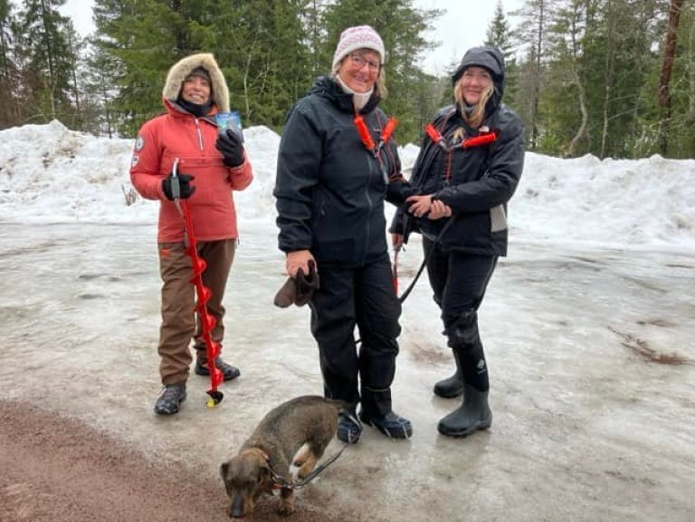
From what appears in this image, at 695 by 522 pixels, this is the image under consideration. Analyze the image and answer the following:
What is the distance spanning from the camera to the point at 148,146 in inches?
122

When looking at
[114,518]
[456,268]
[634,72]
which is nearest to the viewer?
[114,518]

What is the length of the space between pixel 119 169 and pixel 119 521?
1319 cm

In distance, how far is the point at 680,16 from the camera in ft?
50.4

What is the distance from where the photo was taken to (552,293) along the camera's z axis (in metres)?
5.88

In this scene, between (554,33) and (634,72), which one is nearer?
(634,72)

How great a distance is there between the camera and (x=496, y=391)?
3.50 meters

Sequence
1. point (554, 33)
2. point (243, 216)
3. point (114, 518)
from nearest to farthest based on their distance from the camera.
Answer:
point (114, 518) < point (243, 216) < point (554, 33)

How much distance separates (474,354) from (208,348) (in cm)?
157

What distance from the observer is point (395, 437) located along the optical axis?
2891mm

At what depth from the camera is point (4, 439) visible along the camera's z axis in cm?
278

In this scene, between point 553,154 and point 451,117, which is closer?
point 451,117

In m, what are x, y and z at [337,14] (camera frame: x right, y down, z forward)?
(-0.40, -9.49, 20.27)

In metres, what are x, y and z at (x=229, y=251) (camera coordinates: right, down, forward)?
(-0.77, -0.06, 3.43)

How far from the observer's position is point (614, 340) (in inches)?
175

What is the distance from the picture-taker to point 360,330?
2885 millimetres

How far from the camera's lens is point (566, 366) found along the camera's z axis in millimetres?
3904

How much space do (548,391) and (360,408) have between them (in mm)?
1303

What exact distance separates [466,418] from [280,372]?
4.43 ft

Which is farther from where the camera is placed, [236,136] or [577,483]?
[236,136]

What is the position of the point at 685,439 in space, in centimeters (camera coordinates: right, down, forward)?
(188, 99, 294)

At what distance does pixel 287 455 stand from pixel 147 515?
0.62 m

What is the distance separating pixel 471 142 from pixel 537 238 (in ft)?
24.0
